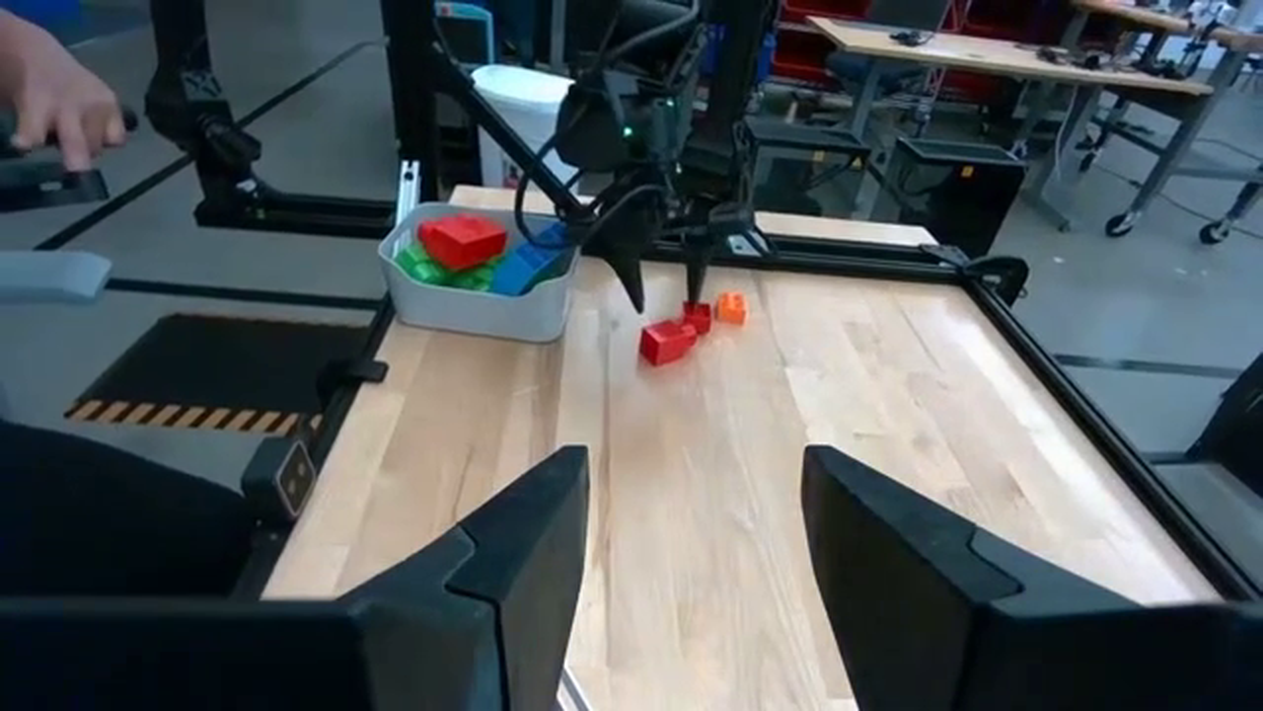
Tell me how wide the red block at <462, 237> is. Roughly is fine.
roughly 3 inches
